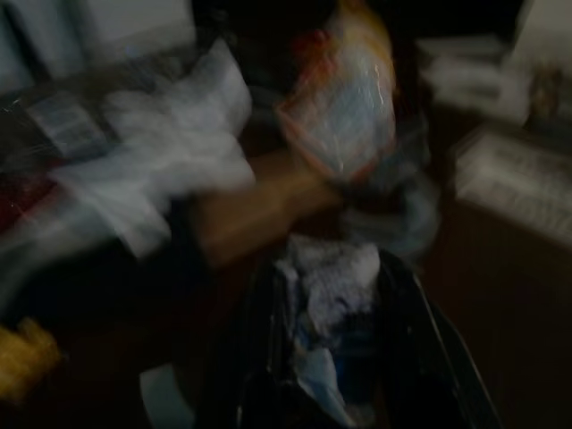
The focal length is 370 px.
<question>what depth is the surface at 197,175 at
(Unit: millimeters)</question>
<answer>152 mm</answer>
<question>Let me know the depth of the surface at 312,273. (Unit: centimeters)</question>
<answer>9.1 cm</answer>
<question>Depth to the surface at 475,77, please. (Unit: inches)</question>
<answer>14.4 in</answer>
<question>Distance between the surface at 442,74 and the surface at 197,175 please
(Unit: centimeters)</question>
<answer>32.4 cm</answer>
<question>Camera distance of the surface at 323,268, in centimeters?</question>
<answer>9.2 cm</answer>
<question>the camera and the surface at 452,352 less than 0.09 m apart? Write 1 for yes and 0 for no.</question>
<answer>1</answer>
